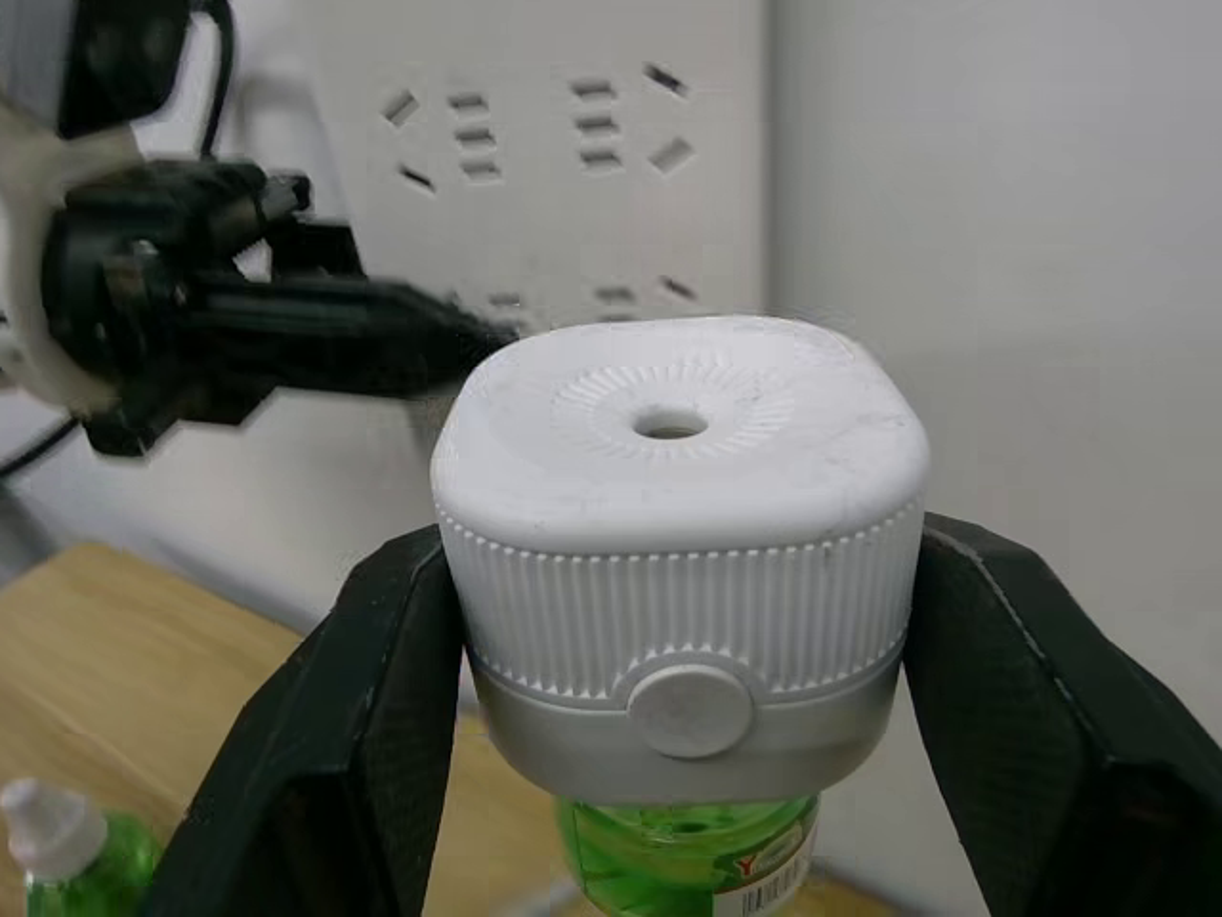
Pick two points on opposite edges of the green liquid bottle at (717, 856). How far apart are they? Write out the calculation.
Actual size ≈ 3.5 cm
Edges: (568, 858), (808, 856)
Apparent size = √((808 − 568)² + (858 − 856)²) = 240 px
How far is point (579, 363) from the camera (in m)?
0.106
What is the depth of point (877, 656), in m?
0.080
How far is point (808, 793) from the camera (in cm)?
8.5
